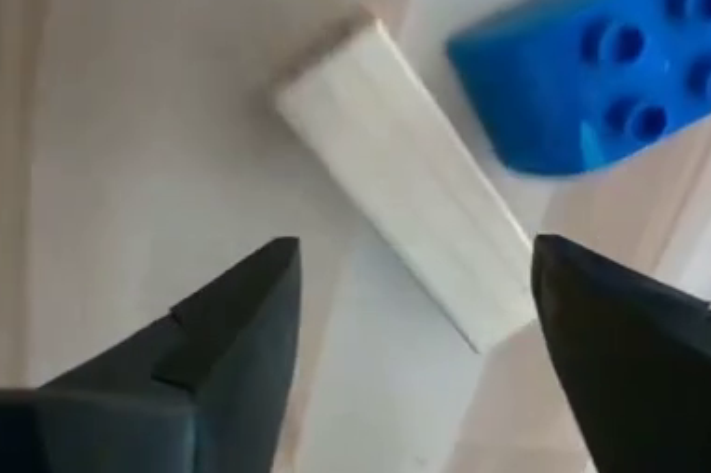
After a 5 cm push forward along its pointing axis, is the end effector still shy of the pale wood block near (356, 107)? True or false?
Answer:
false
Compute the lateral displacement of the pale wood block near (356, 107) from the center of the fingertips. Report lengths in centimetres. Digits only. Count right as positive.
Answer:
-1.4
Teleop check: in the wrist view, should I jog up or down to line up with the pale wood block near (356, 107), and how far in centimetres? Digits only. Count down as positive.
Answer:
-2.2
